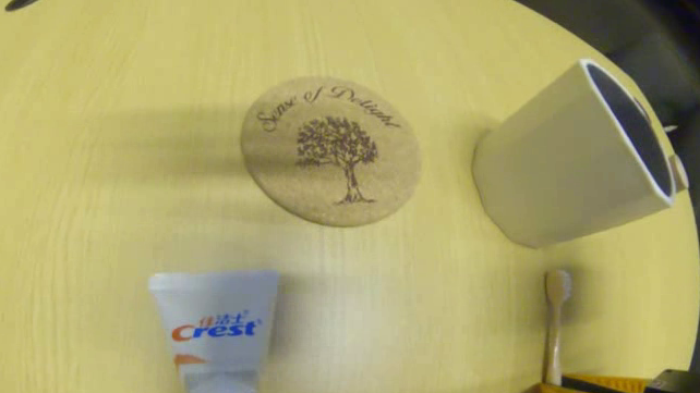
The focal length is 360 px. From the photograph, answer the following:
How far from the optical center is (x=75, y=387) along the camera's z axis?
10.3 centimetres

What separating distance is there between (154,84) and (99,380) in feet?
0.634

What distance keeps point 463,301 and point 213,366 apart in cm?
14.7

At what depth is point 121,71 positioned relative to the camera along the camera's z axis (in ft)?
0.574

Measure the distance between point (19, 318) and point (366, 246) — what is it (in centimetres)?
19.1

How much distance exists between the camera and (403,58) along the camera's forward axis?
246mm

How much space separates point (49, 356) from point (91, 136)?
142 mm

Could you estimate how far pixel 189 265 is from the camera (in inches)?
5.74

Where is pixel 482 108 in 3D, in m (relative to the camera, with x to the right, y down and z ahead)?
(0.108, -0.079, 0.252)

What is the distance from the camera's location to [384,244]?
0.593 ft

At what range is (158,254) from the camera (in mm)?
143

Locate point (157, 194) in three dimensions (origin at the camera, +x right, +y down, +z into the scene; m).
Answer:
(-0.094, -0.004, 0.154)

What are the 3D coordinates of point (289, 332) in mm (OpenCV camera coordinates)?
(-25, 71, 148)

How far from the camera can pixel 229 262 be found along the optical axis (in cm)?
15.2

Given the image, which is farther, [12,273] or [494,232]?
[494,232]

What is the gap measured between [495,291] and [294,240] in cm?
12.7

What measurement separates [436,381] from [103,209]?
20.7cm

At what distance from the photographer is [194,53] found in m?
0.194

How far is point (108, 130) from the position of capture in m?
0.159
